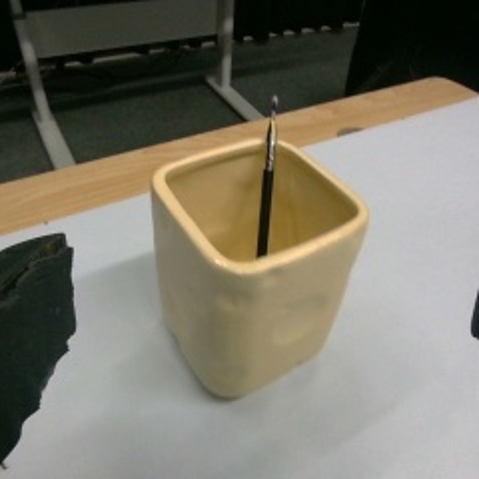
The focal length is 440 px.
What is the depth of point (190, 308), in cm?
20.7
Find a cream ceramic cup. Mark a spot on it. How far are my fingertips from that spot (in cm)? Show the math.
Where the fingertips would meet: pixel (270, 268), depth ≈ 11.4 cm
Cream ceramic cup: pixel (250, 306), depth ≈ 17.8 cm
Ahead = object depth − fingertip depth = 17.8 − 11.4 = 6.4 cm
Right of the fingertips ≈ -0.3 cm
Down from the fingertips ≈ 2.0 cm
Total distance = √(ahead² + right² + down²) = √(6.4² + (-0.3)² + 2.0²) = 6.7 cm
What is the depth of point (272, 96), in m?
1.87
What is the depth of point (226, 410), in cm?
23.9
